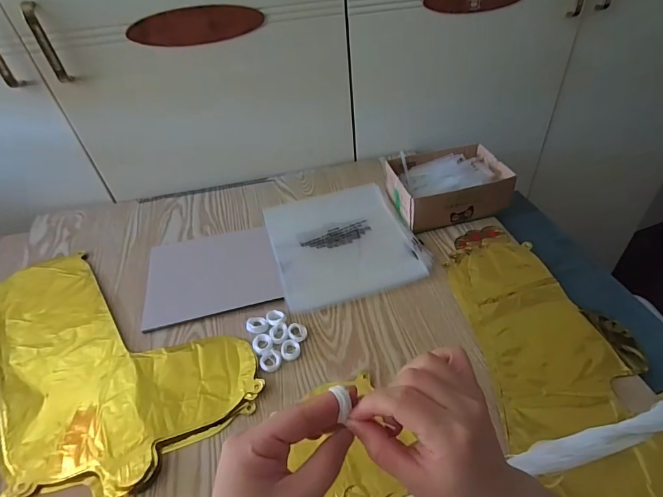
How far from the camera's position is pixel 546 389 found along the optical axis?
431mm

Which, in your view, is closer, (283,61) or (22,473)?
(22,473)

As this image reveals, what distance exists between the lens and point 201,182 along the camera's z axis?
77.7 centimetres

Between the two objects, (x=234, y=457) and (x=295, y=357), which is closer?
(x=234, y=457)

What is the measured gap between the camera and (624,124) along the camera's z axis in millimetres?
1111

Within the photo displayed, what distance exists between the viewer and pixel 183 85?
2.169 feet

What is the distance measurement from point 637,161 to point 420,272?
99.1cm

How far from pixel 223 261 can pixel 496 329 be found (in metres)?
0.417

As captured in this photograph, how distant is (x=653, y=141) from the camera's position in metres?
1.063

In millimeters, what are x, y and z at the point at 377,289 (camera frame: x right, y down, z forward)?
(66, 58, 565)

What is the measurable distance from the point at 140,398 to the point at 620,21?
1.369 metres

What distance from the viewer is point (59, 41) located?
1.949 feet

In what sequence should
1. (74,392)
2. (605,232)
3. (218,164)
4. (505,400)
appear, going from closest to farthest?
(505,400) < (74,392) < (218,164) < (605,232)

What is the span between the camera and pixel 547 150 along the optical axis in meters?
1.297

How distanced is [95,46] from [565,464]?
0.795 m

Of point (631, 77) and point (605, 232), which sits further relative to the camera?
point (605, 232)

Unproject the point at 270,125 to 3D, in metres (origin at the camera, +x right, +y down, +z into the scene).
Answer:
(-0.110, -0.227, 0.750)

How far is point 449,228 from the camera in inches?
25.35

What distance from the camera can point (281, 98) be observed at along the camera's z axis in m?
0.727

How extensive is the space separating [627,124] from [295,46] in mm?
1024

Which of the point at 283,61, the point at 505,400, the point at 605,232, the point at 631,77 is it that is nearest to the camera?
the point at 505,400

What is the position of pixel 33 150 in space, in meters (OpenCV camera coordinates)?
(-0.886, -0.294, 1.280)

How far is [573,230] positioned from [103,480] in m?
1.445
